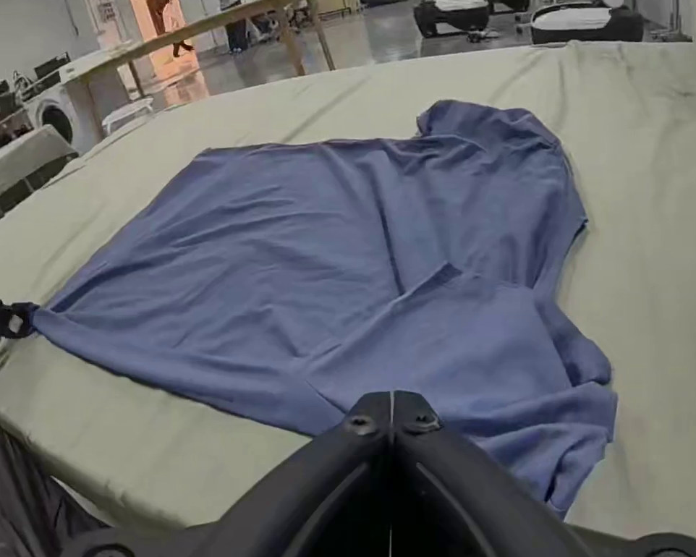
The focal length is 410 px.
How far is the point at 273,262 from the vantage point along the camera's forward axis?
0.414 meters

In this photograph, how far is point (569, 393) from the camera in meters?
0.215

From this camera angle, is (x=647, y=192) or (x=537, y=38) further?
(x=537, y=38)

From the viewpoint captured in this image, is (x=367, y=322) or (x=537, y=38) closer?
(x=367, y=322)

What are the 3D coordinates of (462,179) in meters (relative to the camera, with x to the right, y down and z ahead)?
(0.129, -0.110, 0.439)

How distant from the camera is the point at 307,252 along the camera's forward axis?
1.350 feet

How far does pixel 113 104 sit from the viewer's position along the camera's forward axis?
8.348 ft

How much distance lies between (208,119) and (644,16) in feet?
12.775

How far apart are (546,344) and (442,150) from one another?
0.323 meters

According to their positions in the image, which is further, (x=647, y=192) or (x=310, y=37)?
(x=310, y=37)

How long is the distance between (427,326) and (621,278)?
0.168 metres

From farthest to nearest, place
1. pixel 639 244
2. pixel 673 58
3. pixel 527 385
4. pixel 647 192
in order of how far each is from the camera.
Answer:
pixel 673 58 > pixel 647 192 > pixel 639 244 > pixel 527 385

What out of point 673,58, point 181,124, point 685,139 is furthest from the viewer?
point 181,124

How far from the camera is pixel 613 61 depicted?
2.245 ft

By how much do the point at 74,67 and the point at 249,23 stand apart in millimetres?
4613

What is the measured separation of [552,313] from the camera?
0.266 metres

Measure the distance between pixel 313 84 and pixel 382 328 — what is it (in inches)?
36.77

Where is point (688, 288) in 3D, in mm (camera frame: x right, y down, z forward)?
(272, 17, 255)

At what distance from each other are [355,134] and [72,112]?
2.721 metres

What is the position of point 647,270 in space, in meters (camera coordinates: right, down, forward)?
(0.250, 0.000, 0.283)

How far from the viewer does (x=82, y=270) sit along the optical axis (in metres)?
0.526

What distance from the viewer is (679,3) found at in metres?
1.868

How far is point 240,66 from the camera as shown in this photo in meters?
5.104
